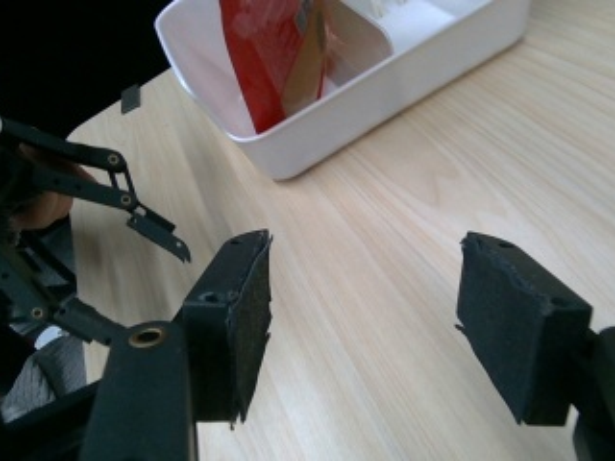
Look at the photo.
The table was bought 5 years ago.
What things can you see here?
White bin, red packet, wooden table, black gripper jaws, black linkages, part of a hand
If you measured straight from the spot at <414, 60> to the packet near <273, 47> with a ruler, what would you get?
~85 millimetres
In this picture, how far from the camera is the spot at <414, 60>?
Estimated at 251 millimetres.
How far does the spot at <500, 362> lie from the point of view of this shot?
83 millimetres, roughly.
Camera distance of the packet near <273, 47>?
I'd say 243 millimetres.
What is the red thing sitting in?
A white plastic bin
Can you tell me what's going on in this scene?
A pair of black gripper jaws is open above a light wood-grain table. Beyond them is a white plastic bin with a red packet inside. On the left, part of a hand is visible near some black jointed linkages.
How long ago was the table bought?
The table was bought 5 years ago.
